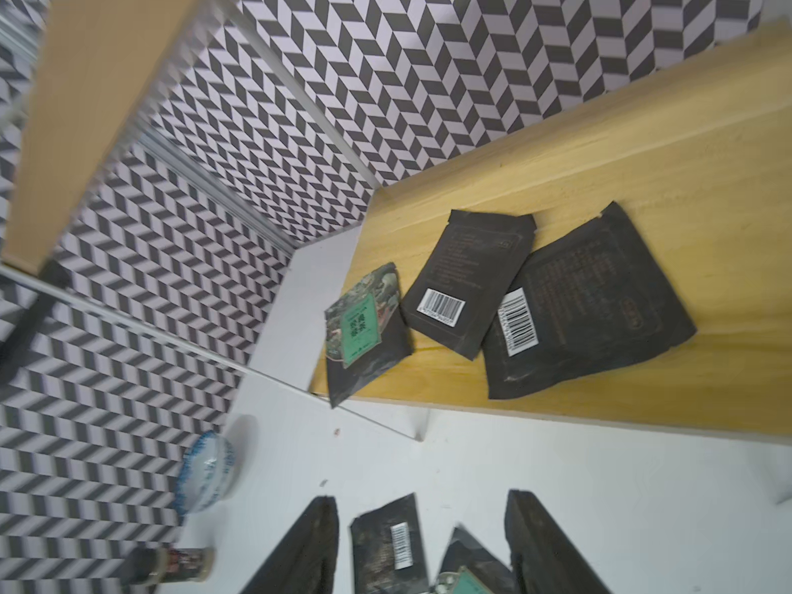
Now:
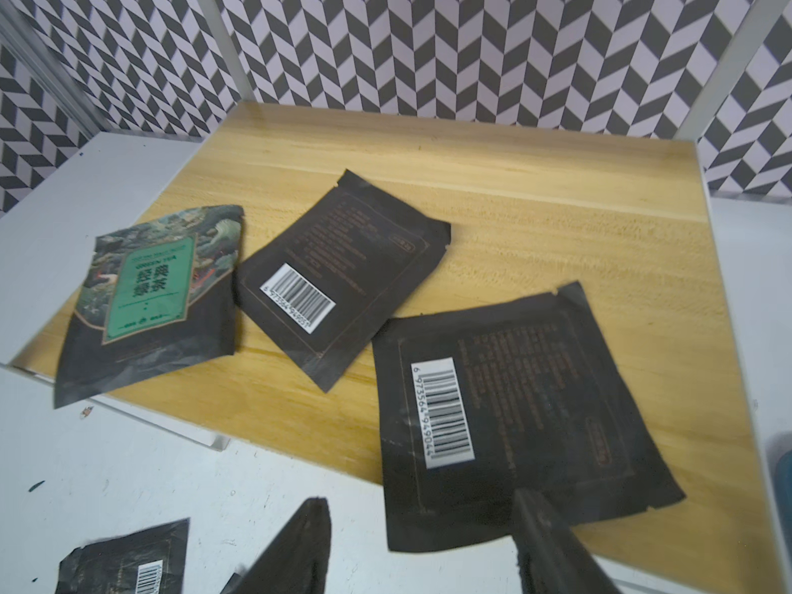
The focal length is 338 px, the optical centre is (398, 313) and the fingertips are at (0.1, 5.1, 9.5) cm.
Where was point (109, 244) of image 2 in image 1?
[331, 313]
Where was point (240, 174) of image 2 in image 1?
[386, 241]
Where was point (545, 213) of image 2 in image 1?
[621, 169]
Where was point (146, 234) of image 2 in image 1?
[348, 300]
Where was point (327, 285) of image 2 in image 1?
[457, 292]
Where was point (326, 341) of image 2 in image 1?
[465, 327]
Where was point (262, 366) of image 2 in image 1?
[430, 357]
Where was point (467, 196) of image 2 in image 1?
[547, 185]
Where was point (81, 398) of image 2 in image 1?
[345, 398]
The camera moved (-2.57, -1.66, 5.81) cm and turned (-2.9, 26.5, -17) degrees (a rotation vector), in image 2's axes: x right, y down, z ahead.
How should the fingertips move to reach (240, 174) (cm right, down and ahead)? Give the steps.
Match in image 1: (386, 241)
Lens distortion: small, but non-square pixels can throw off triangulation
Depth by eye ≈ 20.2 cm
Right of the camera ≈ -9.6 cm
Down from the camera ≈ -7.8 cm
Offset = (right, down, depth) - fingertips = (-9.6, -7.8, 20.2) - (0.1, 5.1, 9.5) = (-9.7, -12.9, 10.7) cm
Between the fingers? no
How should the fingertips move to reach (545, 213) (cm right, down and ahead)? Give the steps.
Match in image 1: (621, 169)
Lens distortion: small
Without the rotation = (621, 169) rotated by (2.9, -26.5, 17) degrees = (470, 216)
Disparity in x = 470 - 545 = -75 px
Pixels from centre = 470 - 398 = 72 px
Depth = (focal length × move right - pixels from centre × move ahead) / disparity = (338 × (-2.57) - 72 × 5.81) / (-75) = (-868.66 - 418.32) / (-75) = -1286.98 / (-75) = 17.2 cm
Right of the camera ≈ 7.4 cm
Down from the camera ≈ -4.8 cm
Offset = (right, down, depth) - fingertips = (7.4, -4.8, 17.2) - (0.1, 5.1, 9.5) = (7.3, -9.9, 7.7) cm
Between the fingers? no
